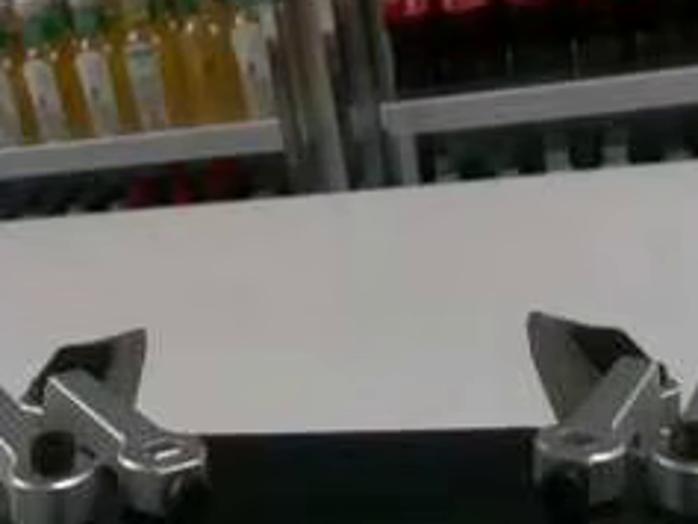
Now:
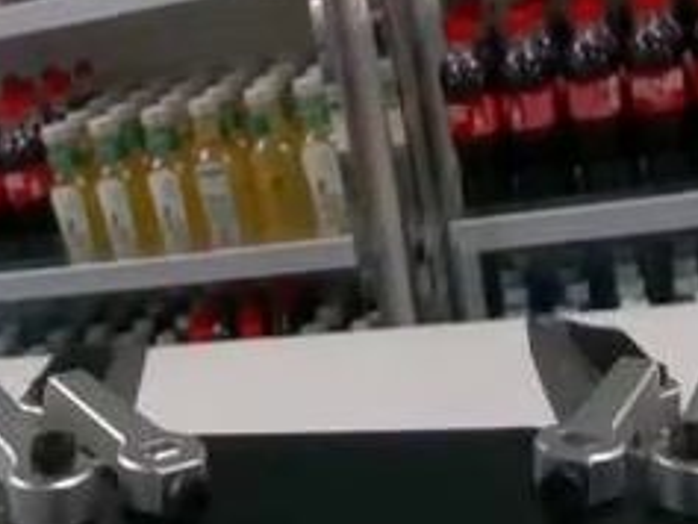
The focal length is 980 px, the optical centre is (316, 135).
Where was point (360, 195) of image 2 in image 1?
[292, 77]
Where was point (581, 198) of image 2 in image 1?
[512, 81]
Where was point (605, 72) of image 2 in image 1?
out of view
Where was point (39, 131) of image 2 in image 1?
out of view
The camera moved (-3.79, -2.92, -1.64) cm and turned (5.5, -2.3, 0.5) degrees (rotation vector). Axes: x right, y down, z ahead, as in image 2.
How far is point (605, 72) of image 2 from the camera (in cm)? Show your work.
Same point in image 1: out of view, so can't triangulate
Depth by eye ≈ 110.3 cm
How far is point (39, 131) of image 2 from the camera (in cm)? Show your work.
Same point in image 1: out of view, so can't triangulate
Depth by eye ≈ 134.1 cm
